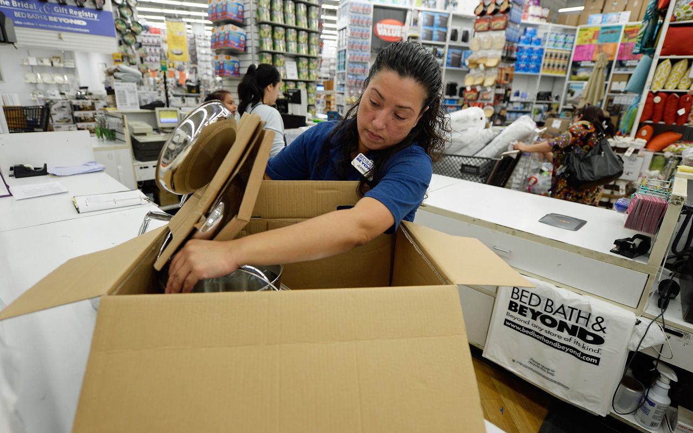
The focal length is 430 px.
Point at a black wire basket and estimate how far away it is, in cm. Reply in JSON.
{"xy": [477, 168], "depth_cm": 248.8}
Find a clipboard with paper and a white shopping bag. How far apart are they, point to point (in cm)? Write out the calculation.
Clipboard with paper: at (109, 201), depth: about 186.3 cm
White shopping bag: at (561, 341), depth: about 162.0 cm
Gap across the image: about 190.3 cm
Depth gap = 186.3 - 162.0 = 24.3 cm
Total distance = sqrt(gap across the image^2 + depth gap^2) = sqrt(190.3^2 + 24.3^2) = 191.8 cm
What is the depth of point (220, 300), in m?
0.69
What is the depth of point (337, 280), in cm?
123.2
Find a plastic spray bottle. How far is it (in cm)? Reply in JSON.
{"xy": [656, 399], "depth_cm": 152.9}
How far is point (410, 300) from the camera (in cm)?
73.4
